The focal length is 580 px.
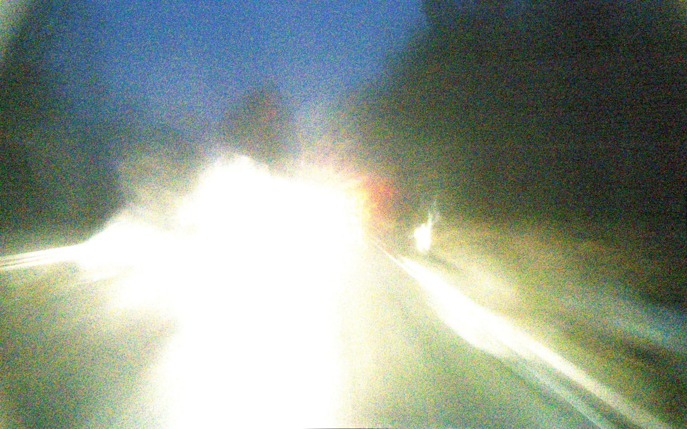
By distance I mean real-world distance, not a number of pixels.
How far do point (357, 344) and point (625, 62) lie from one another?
10.4 meters

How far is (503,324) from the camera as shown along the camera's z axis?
25.4 ft

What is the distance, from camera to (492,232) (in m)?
25.8

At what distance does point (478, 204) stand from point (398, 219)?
1254 centimetres

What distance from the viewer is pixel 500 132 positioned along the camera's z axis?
2537 cm

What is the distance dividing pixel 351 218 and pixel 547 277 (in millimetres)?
20379

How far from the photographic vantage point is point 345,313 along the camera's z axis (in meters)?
8.34

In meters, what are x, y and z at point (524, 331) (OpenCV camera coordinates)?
(2.15, 1.41, 7.09)

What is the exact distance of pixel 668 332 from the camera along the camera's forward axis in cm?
677

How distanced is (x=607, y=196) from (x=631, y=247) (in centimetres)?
137

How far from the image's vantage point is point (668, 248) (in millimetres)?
13192

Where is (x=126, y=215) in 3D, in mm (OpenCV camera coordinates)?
(-6223, 111, 16147)

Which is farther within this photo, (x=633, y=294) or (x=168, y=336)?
(x=633, y=294)

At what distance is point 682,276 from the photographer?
38.5 ft

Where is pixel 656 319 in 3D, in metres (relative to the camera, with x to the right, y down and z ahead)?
(3.86, 1.30, 7.27)

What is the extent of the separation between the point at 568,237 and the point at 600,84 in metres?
4.43

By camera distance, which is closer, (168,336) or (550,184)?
(168,336)

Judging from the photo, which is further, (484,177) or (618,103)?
(484,177)

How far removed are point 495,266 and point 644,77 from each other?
5444 millimetres

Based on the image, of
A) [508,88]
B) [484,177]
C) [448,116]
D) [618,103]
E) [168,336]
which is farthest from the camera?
[448,116]

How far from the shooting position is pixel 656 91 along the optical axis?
41.9 ft

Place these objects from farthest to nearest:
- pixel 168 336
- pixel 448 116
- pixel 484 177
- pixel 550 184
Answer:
pixel 448 116
pixel 484 177
pixel 550 184
pixel 168 336

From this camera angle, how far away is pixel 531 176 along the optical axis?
20.4m
